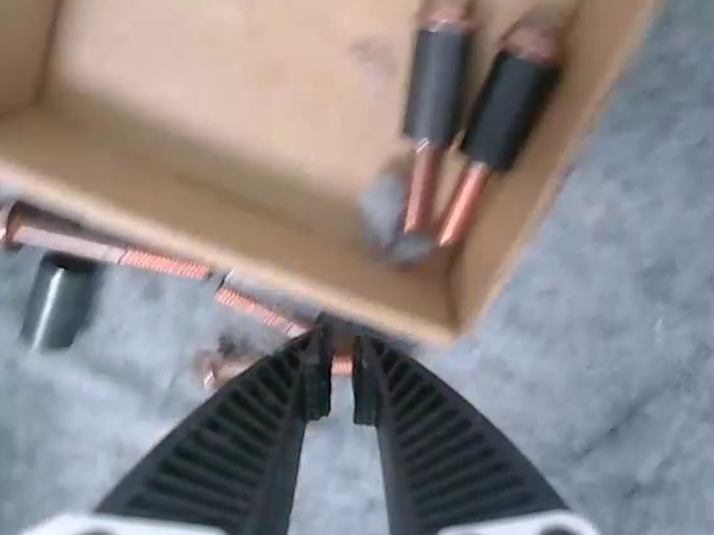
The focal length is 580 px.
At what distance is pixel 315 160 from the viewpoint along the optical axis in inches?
7.84

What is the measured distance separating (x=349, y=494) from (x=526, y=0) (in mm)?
199

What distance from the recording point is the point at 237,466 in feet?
0.303

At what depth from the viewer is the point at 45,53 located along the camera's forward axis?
0.641 feet

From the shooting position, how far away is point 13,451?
247 millimetres

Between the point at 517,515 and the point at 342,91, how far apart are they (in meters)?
0.148

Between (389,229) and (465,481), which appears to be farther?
(389,229)

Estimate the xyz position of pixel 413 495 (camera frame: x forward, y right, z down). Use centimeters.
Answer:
(8.8, 0.9, 3.5)

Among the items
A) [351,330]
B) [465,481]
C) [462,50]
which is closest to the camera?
[465,481]

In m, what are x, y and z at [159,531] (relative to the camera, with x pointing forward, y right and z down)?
(0.076, -0.025, 0.033)

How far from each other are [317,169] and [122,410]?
0.126 metres

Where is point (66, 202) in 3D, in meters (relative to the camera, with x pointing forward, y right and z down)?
(0.171, -0.083, -0.019)

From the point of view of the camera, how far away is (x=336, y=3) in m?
0.185

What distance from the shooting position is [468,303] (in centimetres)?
17.5

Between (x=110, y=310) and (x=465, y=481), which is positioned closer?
(x=465, y=481)

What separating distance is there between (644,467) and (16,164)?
0.249 meters

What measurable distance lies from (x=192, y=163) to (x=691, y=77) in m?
0.169

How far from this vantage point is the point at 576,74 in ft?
0.518

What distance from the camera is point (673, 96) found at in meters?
0.184

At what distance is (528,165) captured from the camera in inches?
6.64

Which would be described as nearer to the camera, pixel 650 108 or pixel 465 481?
pixel 465 481

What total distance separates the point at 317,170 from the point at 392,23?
0.054 metres

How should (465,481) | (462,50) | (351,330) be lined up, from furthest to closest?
1. (351,330)
2. (462,50)
3. (465,481)
